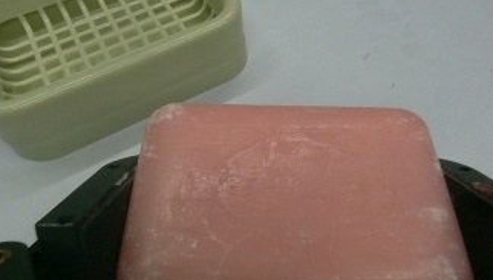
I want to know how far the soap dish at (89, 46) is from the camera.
16.5 cm, roughly.
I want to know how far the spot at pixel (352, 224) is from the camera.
6.3 cm, roughly.
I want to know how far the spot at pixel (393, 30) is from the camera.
18.8 cm, roughly.
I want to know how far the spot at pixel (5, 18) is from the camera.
16.8 cm, roughly.
